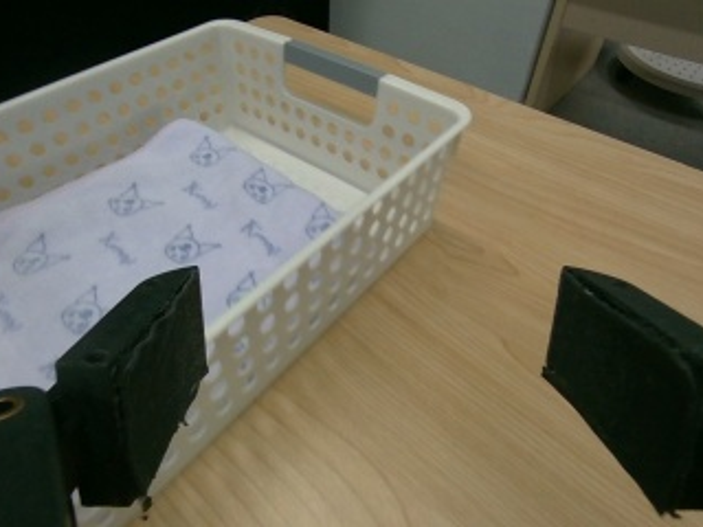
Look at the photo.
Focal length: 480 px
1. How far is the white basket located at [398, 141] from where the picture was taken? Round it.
I'd estimate 30 cm.
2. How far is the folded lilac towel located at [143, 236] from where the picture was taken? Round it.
I'd estimate 26 cm.
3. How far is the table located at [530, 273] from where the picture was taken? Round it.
I'd estimate 29 cm.
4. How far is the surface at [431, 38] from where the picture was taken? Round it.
I'd estimate 140 cm.
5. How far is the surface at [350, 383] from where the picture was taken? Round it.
I'd estimate 24 cm.
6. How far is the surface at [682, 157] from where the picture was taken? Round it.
I'd estimate 137 cm.
